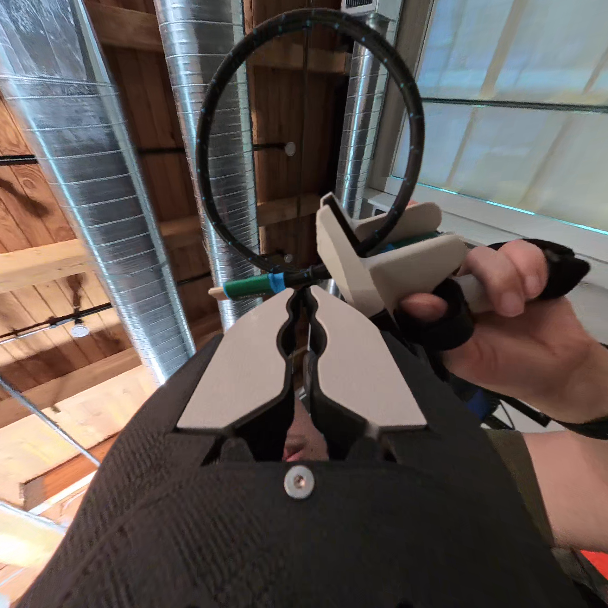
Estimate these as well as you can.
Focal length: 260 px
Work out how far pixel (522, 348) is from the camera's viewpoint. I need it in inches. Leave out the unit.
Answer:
5.7
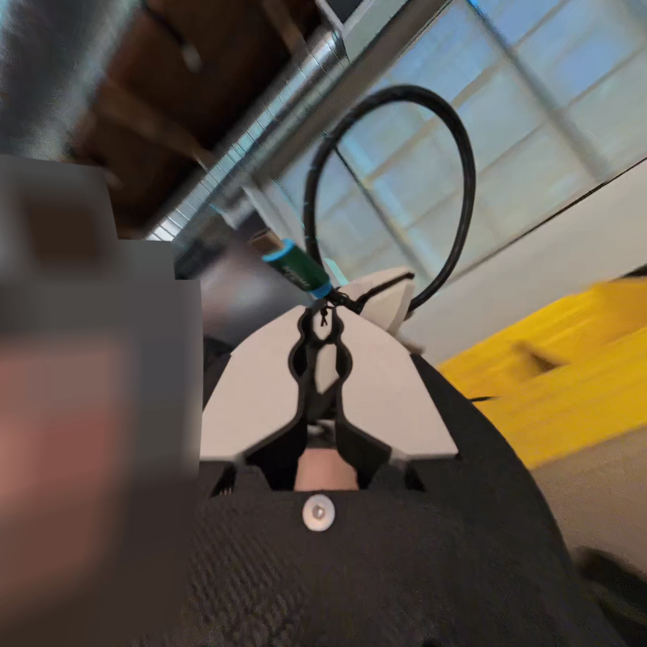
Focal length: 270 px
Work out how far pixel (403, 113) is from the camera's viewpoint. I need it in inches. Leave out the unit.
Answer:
102.6
